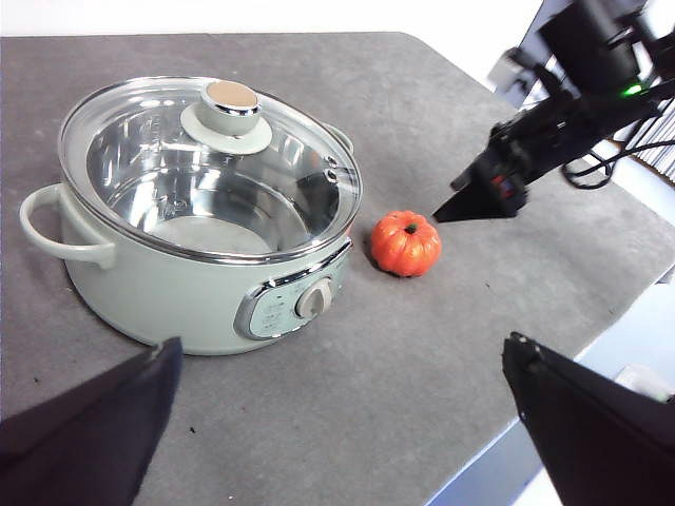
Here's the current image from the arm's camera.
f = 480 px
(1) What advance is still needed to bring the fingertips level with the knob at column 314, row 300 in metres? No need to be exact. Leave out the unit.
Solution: 0.25
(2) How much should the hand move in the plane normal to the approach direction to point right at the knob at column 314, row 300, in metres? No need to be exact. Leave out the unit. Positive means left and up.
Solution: +0.03, -0.11
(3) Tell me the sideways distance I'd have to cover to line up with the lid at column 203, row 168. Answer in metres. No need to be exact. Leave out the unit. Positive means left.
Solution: +0.14
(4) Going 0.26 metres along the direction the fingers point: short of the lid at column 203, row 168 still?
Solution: yes
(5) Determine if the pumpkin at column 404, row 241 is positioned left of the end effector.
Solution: no
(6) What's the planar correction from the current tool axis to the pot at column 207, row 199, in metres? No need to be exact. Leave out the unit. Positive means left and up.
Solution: +0.15, -0.05
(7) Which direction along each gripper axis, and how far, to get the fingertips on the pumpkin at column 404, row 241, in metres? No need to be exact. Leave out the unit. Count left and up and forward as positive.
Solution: -0.07, -0.11, +0.40
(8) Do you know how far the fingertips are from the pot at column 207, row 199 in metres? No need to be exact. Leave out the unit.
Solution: 0.42
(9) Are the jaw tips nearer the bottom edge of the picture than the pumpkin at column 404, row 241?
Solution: yes
